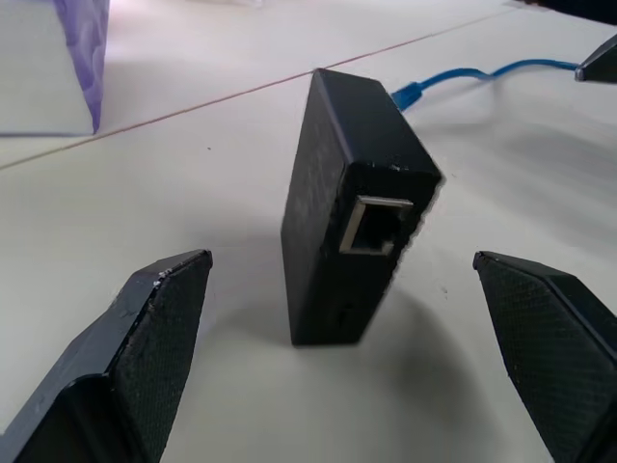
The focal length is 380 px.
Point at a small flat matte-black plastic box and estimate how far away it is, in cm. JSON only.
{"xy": [352, 207], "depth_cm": 7.6}
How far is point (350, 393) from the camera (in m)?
0.099
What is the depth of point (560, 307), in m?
0.068
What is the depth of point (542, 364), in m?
0.072
